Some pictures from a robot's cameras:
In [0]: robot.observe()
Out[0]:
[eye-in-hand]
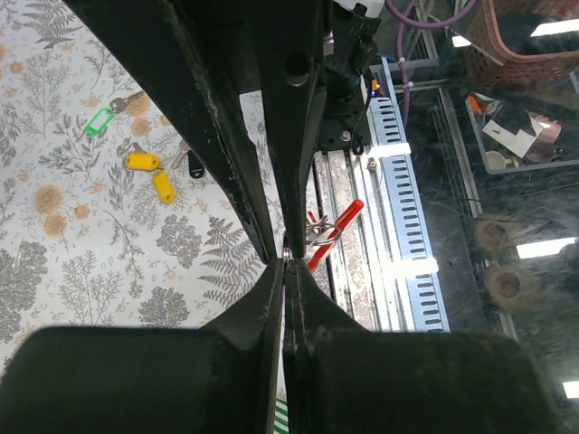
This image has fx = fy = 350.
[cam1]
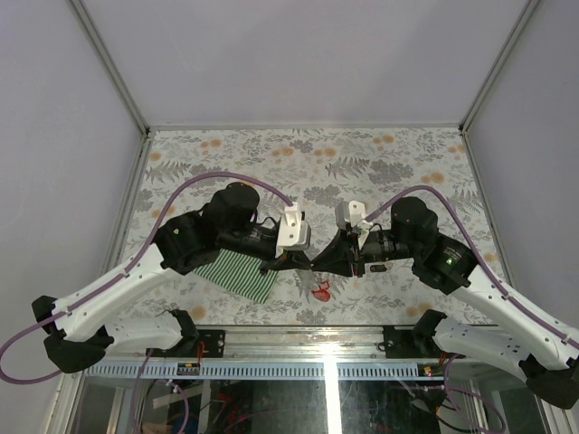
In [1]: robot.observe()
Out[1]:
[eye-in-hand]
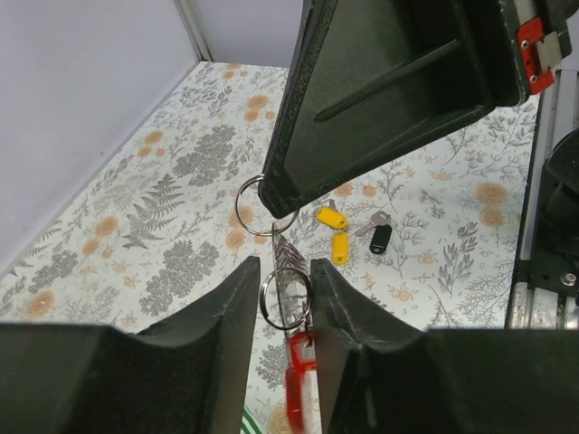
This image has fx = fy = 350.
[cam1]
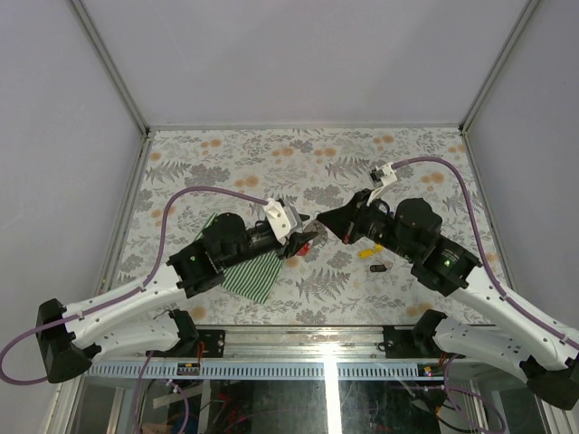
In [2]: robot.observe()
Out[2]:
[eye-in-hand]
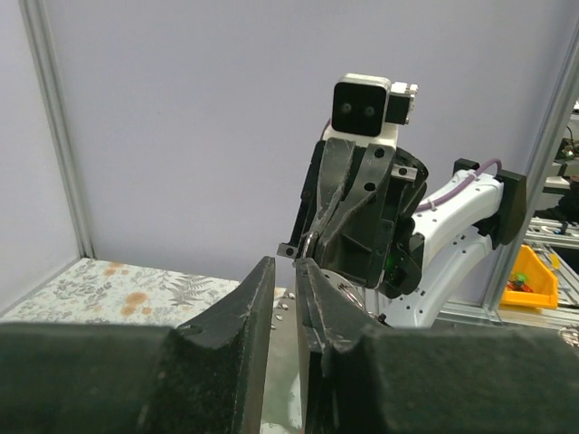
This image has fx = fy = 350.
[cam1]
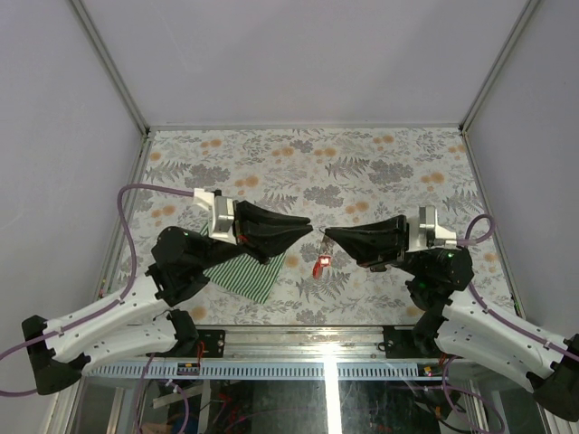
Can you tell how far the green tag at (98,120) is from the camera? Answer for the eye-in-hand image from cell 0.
Maybe 51 cm.
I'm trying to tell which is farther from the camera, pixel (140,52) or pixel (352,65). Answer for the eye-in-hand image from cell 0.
Pixel (352,65).
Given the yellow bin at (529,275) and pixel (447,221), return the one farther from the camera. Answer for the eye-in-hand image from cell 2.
The yellow bin at (529,275) is the farther one.
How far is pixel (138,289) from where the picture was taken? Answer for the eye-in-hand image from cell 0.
Roughly 44 cm.
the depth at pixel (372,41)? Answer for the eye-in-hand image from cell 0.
Somewhere near 38 cm.
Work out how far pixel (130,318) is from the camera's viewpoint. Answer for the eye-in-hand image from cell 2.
I'd estimate 72 cm.
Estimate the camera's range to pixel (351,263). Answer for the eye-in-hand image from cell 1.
46 cm, roughly.
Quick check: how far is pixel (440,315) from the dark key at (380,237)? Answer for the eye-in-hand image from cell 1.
The distance is about 12 cm.
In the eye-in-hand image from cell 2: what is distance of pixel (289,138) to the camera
It's roughly 75 cm from the lens.
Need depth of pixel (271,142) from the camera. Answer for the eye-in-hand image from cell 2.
About 76 cm from the camera.
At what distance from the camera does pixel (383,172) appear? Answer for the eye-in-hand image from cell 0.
I'd estimate 48 cm.
